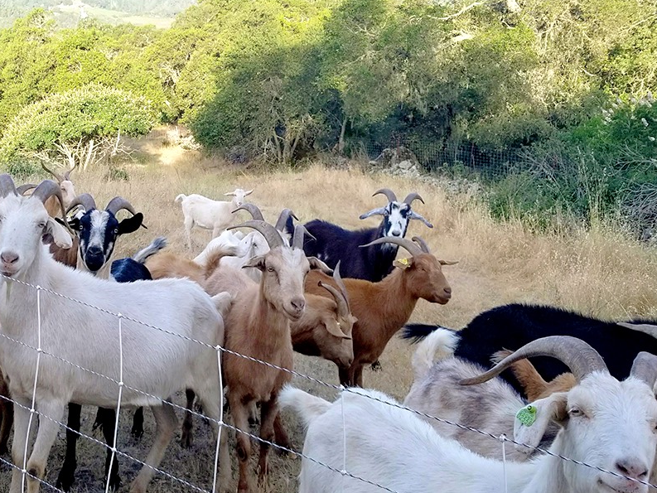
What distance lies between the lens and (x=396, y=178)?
57.4 ft

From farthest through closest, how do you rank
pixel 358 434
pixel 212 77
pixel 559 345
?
pixel 212 77 → pixel 358 434 → pixel 559 345

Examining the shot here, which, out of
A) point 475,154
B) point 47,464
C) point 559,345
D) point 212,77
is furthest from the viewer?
point 212,77

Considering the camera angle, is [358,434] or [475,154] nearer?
[358,434]

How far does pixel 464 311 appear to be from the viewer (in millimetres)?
9721

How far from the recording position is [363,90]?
19.7 m

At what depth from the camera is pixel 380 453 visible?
327 cm

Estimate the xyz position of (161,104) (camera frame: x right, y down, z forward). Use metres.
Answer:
(-6.62, -5.60, 30.50)

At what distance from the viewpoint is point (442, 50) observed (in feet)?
62.0

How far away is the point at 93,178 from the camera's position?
16.8m

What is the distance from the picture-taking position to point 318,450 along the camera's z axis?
11.3 ft

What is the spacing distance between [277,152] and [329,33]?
13.6ft

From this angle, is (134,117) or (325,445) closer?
(325,445)

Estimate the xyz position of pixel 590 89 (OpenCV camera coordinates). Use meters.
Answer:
(6.44, -3.85, 19.15)

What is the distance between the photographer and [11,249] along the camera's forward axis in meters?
4.18

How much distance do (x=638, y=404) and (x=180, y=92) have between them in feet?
94.7

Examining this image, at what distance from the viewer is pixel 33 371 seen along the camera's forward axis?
4.24m

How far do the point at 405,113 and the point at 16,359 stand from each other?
16.6m

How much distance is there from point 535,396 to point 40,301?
2914mm

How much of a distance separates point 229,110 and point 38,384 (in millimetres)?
21825

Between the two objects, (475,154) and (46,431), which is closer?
(46,431)

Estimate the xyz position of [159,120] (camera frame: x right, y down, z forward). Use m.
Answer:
(-6.76, -5.04, 30.84)

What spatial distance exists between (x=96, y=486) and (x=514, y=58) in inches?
633
